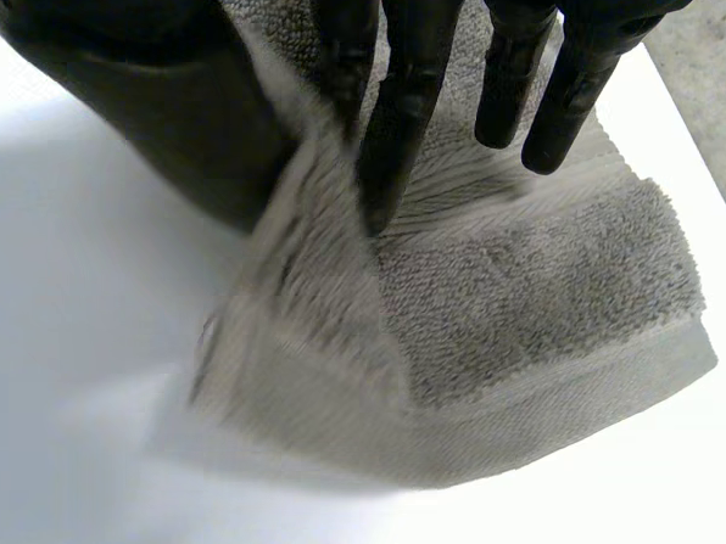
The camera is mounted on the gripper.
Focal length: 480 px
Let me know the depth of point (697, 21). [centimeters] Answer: The distance from the camera to point (697, 21) is 55.3 centimeters.
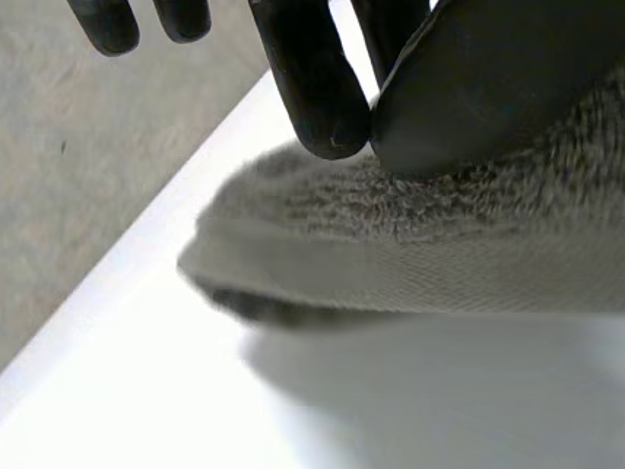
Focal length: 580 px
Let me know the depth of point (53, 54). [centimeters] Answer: The distance from the camera to point (53, 54) is 55.7 centimeters.
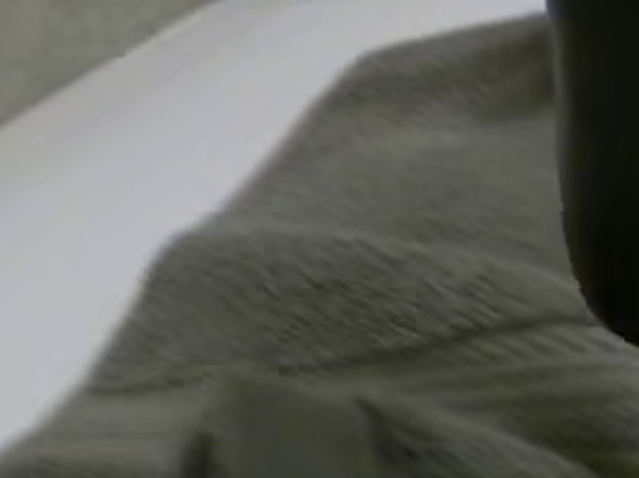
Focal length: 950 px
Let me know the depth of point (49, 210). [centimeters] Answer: The distance from the camera to point (49, 210) is 56.3 centimeters.
